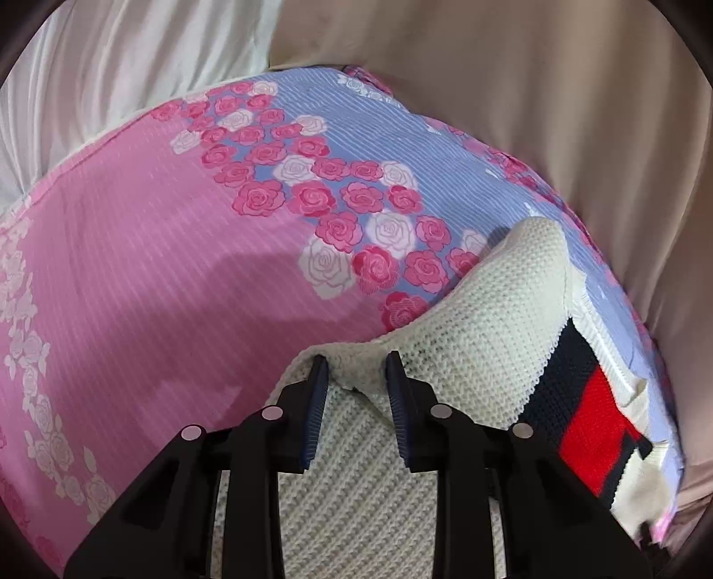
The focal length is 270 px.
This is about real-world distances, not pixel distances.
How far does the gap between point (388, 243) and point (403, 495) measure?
0.476ft

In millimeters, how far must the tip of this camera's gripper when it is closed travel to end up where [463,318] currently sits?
58

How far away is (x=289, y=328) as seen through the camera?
0.132m

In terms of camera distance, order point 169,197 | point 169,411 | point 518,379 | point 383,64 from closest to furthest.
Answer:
point 169,411 < point 518,379 < point 169,197 < point 383,64

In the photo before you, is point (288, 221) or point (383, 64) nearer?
point (288, 221)

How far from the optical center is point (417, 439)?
6.9 centimetres

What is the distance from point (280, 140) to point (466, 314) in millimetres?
190

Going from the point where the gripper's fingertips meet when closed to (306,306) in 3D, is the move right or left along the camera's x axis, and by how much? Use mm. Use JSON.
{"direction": "left", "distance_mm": 25}

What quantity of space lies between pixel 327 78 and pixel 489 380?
0.357 m

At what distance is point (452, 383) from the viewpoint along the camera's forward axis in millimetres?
114

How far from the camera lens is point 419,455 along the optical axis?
0.064 m

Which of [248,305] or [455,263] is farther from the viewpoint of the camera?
[455,263]

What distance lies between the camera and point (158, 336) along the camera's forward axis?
110mm

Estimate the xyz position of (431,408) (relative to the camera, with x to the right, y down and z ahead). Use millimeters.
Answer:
(24, 37, 78)

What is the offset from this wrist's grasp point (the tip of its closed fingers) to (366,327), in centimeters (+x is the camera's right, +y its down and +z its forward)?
(0.6, -1.5, 1.3)

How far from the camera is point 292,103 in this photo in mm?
228

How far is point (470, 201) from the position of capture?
222 millimetres

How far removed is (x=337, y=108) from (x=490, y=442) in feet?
0.979

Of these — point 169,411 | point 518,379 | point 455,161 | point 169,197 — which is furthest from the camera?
point 455,161

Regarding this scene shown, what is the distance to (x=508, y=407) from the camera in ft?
0.383

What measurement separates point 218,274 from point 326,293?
0.060 m

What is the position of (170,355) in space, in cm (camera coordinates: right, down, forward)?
(-8.9, 3.2, 10.9)

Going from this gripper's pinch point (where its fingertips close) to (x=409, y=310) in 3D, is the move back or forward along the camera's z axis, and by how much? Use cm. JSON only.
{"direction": "forward", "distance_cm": 2.4}

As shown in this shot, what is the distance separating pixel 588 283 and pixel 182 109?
0.483 meters

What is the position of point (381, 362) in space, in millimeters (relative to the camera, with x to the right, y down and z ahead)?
(11, 31, 114)

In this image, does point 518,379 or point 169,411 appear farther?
point 518,379

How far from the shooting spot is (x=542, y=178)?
31.3 centimetres
